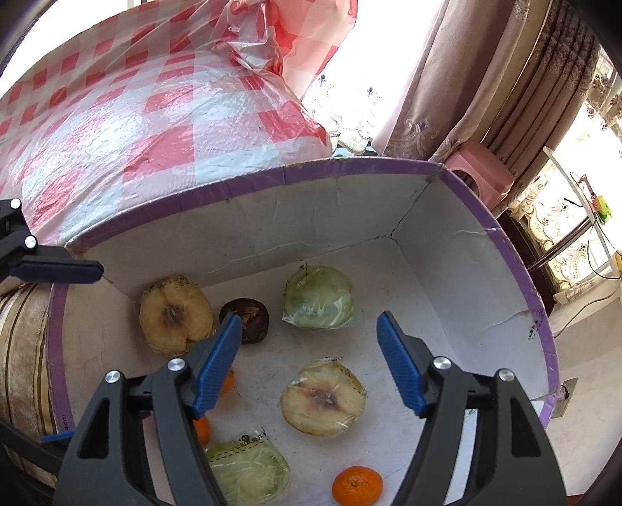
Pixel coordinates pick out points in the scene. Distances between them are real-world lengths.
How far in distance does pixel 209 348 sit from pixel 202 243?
0.098m

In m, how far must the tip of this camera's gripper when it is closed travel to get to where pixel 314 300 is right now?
0.059

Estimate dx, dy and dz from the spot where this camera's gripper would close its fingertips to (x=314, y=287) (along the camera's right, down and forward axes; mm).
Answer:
(3, -11, 66)

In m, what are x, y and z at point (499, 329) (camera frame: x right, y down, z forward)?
(0.178, 0.068, 0.165)

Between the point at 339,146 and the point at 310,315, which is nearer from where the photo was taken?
the point at 310,315

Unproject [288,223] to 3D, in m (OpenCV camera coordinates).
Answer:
(-0.017, -0.026, 0.185)

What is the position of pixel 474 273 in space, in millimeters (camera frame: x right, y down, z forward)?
(154, 16, 186)

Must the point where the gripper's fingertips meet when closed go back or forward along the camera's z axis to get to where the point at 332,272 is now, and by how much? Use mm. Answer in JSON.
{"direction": "forward", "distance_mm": 77}

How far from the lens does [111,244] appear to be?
11.1cm

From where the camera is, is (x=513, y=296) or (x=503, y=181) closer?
(x=513, y=296)

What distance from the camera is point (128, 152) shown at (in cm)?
13.8

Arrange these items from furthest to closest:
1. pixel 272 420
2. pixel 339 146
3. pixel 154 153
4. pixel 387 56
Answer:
pixel 339 146, pixel 387 56, pixel 272 420, pixel 154 153

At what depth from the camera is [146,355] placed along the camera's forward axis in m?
0.164

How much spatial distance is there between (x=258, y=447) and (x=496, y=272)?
0.235 meters

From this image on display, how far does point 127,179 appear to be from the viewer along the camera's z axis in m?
0.125

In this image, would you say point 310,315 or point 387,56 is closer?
point 310,315

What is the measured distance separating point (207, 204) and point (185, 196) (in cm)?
1.6

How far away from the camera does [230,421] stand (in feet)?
0.507

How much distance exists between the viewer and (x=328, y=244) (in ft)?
0.784

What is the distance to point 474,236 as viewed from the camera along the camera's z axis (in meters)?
0.177

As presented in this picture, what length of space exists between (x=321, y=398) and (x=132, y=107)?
1.128 feet

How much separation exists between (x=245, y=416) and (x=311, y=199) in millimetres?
181

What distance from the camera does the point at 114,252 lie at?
0.117 m

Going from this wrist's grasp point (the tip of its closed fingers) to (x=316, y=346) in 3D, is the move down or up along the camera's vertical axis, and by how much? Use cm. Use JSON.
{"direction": "down", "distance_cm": 4.3}

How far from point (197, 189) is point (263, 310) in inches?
4.38

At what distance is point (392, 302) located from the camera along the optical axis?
23.4 centimetres

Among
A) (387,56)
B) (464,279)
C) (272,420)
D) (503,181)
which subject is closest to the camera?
(272,420)
